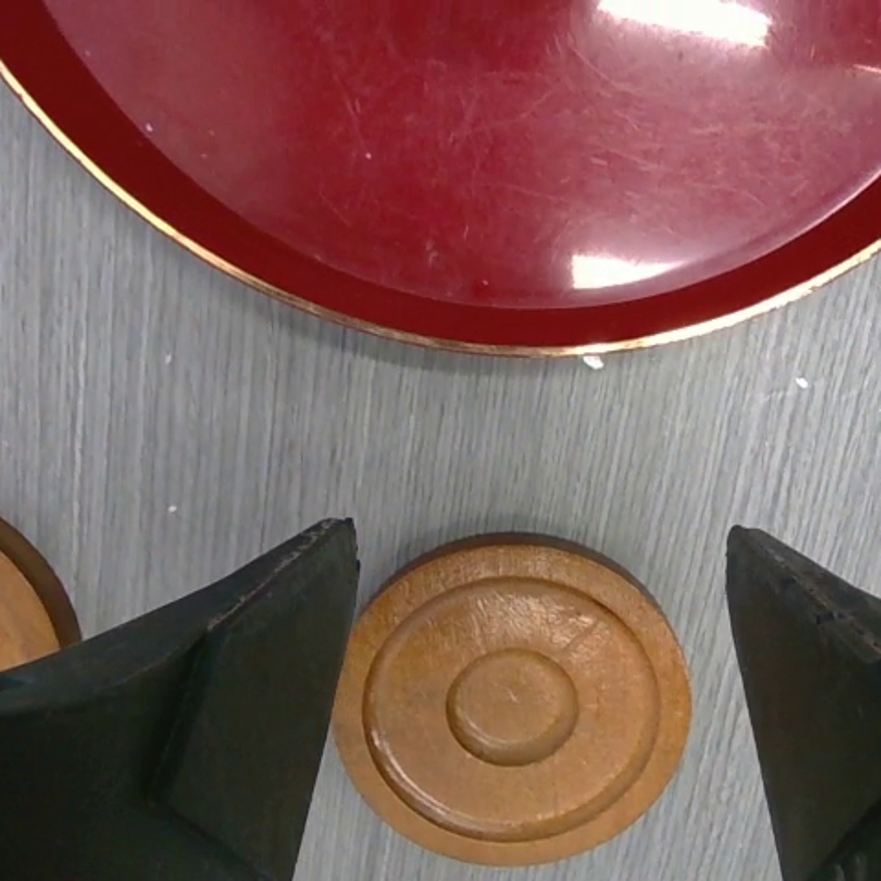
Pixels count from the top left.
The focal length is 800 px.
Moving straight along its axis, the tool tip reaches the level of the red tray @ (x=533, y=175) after 0.112 meters.
